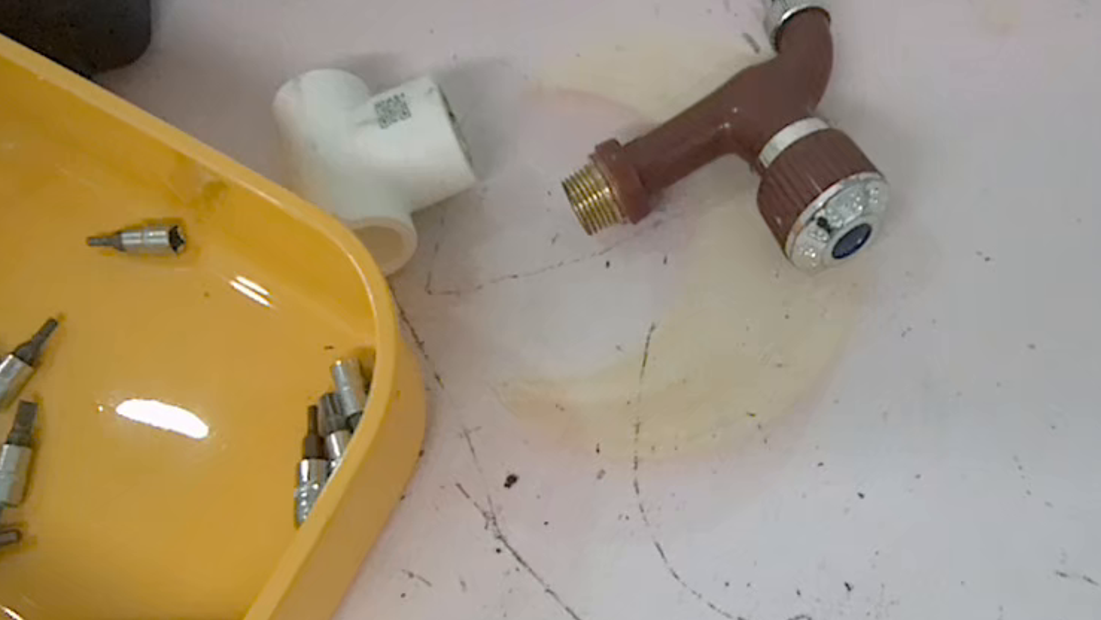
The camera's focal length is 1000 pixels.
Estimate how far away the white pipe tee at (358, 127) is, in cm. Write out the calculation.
Physical size ≈ 6.1 cm
Opposite edges: (301, 75), (441, 202)
Size in pixels = √((441 − 301)² + (202 − 75)²) = 189 px
Distance = focal length × physical size / size in pixels = 1000 × 6.1 / 189 = 32.3 cm
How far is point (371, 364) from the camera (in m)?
0.338
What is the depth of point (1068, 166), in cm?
34.5
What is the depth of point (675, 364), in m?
0.335
